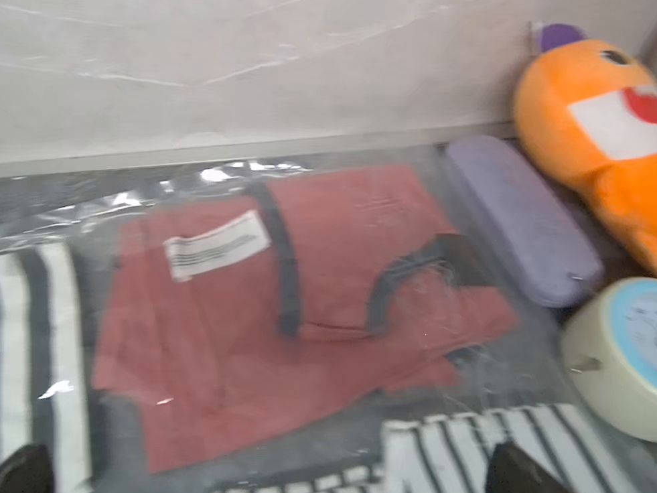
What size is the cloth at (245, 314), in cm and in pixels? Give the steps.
Real size ≈ 28.9 cm
Edges: (95, 363), (462, 244)
Apparent size = sqrt((462 - 95)^2 + (363 - 244)^2) = 386 px
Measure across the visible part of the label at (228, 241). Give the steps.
Real size ≈ 8.2 cm
Edges: (170, 262), (264, 229)
Apparent size = sqrt((264 - 170)^2 + (262 - 229)^2) = 100 px
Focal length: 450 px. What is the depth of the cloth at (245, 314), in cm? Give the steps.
Depth = focal length * real size / apparent size = 450 * 28.9 / 386 = 33.7 cm
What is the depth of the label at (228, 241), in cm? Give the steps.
Depth = focal length * real size / apparent size = 450 * 8.2 / 100 = 36.9 cm
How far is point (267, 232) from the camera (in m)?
0.377
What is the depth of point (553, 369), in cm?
31.3
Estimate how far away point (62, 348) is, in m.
0.328
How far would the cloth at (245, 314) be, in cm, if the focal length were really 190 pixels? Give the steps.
Depth = focal length * real size / apparent size = 190 * 28.9 / 386 = 14.2 cm
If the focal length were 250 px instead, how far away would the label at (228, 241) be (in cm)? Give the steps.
Depth = focal length * real size / apparent size = 250 * 8.2 / 100 = 20.5 cm
